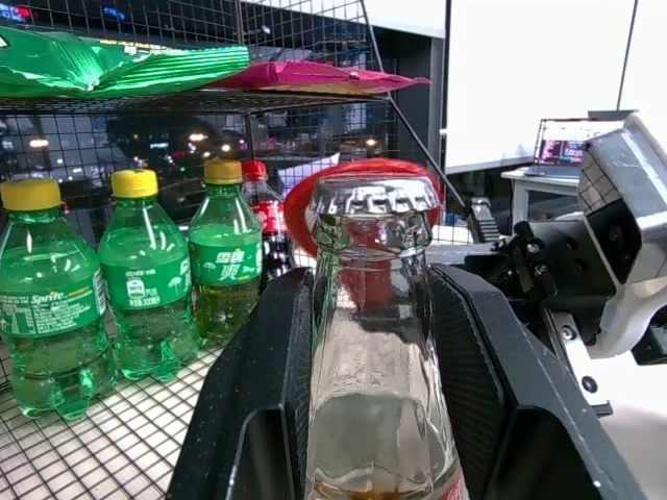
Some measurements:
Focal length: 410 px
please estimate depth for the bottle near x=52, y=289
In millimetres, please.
255

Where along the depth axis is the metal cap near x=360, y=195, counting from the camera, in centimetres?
8.4

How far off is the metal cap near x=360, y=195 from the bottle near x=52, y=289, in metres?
0.253

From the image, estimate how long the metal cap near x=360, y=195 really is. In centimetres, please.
2.7

